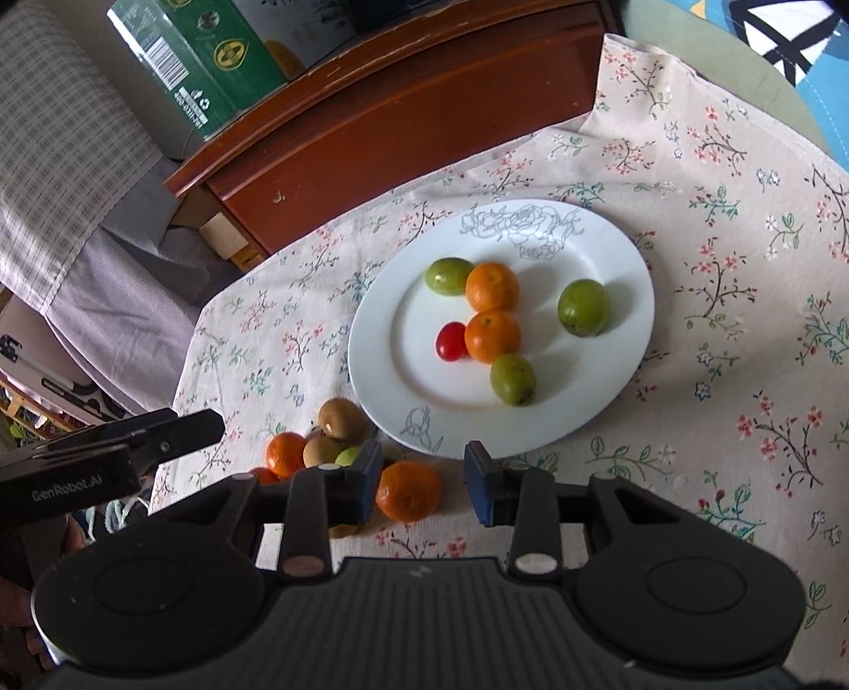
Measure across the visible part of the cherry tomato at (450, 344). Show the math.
Real size ≈ 2.3 cm
Opposite edges: (449, 323), (452, 360)
Size in pixels = √((452 - 449)² + (360 - 323)²) = 37 px
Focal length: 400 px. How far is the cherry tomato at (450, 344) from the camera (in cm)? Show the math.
Distance = focal length × real size / size in pixels = 400 × 2.3 / 37 = 24.9 cm
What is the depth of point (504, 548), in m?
0.17
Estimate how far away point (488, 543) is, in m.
0.18
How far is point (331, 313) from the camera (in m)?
0.33
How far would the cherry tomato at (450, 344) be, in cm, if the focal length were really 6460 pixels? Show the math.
Distance = focal length × real size / size in pixels = 6460 × 2.3 / 37 = 401.6 cm
